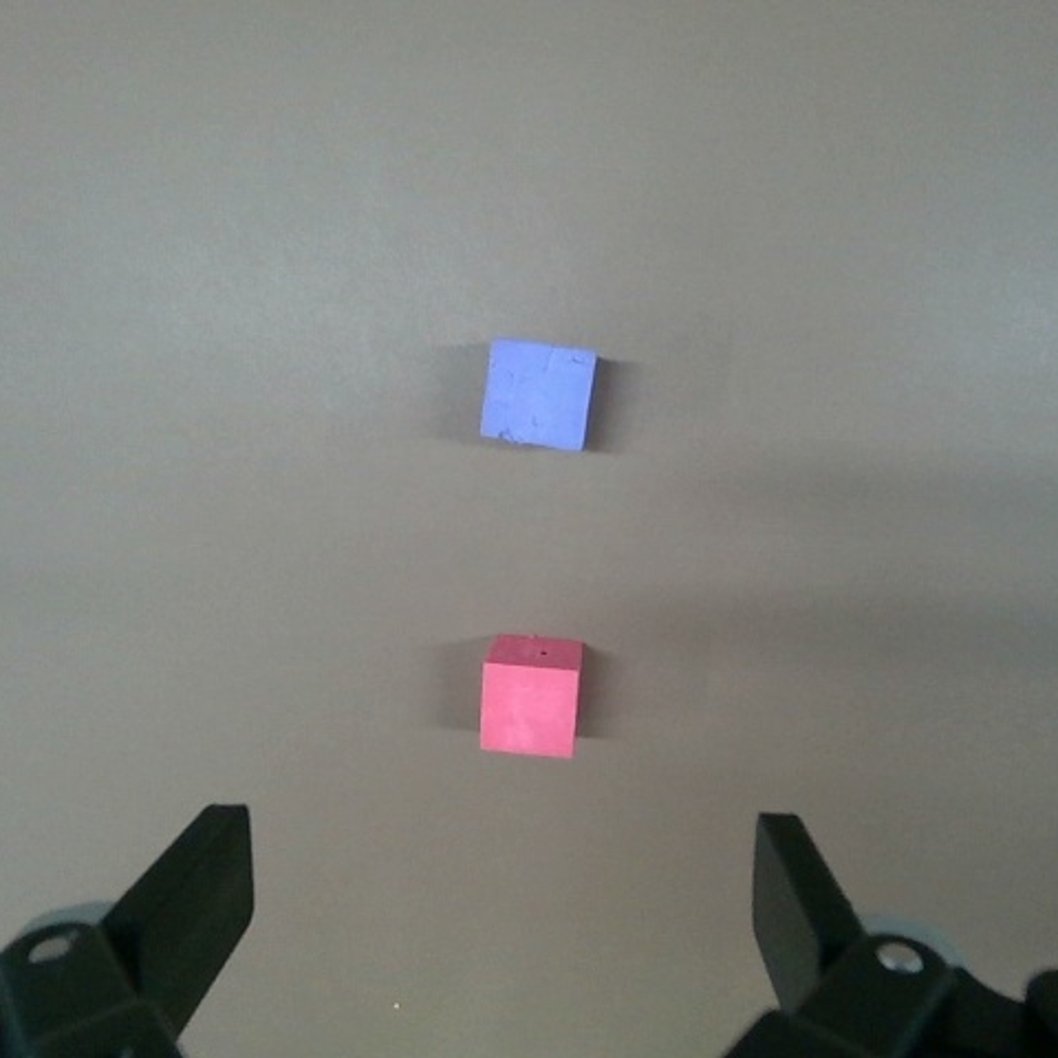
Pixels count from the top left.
The depth of the red-pink cube at (x=532, y=697) is 54 cm.
To grasp the red-pink cube at (x=532, y=697), the gripper must open about 6 cm.
The camera depth at the purple-blue cube at (x=541, y=395) is 50 cm.
